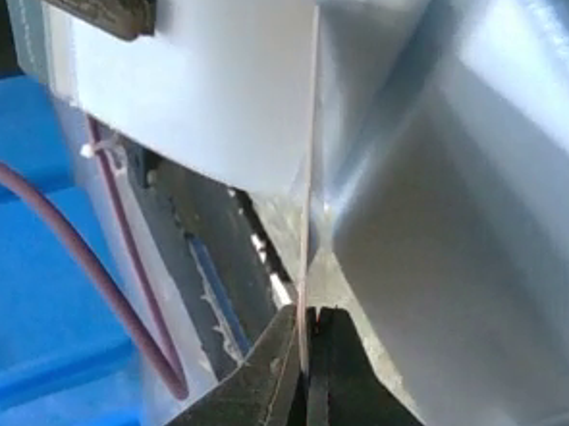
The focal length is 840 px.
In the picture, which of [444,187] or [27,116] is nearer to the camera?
[444,187]

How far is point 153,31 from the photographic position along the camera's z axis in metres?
0.146

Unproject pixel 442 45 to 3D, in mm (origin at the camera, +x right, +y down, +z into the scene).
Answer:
(23, -24, 121)

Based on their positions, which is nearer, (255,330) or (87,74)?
(87,74)

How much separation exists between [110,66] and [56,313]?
44.0cm

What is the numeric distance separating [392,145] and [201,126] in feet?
0.130

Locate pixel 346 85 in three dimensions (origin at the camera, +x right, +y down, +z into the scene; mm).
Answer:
(10, -21, 138)

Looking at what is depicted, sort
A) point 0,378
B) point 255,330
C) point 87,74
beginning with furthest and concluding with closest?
point 0,378, point 255,330, point 87,74

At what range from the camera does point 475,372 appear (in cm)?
14.9

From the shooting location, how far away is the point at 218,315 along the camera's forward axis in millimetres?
336

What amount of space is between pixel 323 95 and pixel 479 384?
59mm

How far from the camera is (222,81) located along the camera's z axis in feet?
0.490

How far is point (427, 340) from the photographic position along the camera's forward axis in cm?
16.0

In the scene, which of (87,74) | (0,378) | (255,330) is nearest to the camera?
(87,74)

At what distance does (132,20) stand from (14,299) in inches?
18.48

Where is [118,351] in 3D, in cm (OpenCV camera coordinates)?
(-11.1, 9.4, 57.5)

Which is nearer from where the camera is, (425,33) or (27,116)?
(425,33)

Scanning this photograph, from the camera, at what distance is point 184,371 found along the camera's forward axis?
0.446m

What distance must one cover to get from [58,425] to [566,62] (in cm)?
57.3

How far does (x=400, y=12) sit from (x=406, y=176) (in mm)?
31

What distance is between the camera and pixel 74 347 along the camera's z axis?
1.849ft

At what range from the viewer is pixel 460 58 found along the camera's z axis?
0.390 feet

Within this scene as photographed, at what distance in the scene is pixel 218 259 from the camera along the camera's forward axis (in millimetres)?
330
